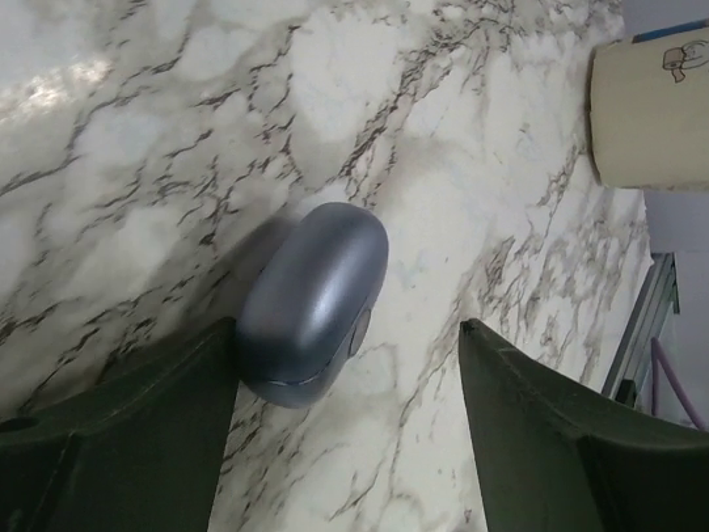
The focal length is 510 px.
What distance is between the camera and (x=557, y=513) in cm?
7.4

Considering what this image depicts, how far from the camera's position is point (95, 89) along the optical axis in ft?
0.41

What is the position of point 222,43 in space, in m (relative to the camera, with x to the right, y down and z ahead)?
(-0.038, -0.064, 0.149)

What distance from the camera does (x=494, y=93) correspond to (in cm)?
27.4

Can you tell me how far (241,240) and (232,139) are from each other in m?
0.03

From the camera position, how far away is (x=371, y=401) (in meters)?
0.20

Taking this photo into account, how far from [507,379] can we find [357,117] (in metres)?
0.12

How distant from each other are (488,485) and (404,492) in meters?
0.12

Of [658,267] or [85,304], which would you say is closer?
[85,304]

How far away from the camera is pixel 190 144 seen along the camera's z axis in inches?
5.62

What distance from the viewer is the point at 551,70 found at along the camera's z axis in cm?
33.2

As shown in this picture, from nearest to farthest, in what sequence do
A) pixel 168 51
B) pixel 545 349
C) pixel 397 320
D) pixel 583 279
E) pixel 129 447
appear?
1. pixel 129 447
2. pixel 168 51
3. pixel 397 320
4. pixel 545 349
5. pixel 583 279

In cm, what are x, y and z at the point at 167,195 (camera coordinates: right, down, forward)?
(-5.0, -1.9, 13.8)

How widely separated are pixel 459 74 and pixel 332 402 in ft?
0.54

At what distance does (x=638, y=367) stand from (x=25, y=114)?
0.57 metres

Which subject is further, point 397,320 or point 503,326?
point 503,326

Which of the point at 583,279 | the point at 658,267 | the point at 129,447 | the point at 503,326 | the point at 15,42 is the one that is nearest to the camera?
the point at 129,447

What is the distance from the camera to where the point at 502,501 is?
0.338 feet

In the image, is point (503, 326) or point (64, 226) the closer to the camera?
point (64, 226)

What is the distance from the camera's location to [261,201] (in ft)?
0.53

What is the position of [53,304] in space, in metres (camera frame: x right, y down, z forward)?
(-0.069, 0.009, 0.119)

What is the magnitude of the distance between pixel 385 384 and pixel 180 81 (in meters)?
0.14

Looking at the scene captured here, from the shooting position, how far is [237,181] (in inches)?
6.08
